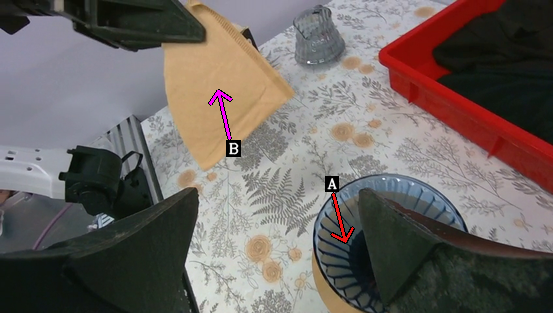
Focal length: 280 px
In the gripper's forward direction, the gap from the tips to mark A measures 13 mm.
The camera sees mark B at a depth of 236 mm.
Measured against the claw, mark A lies right.
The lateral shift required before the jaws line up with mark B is 50 mm to the left.
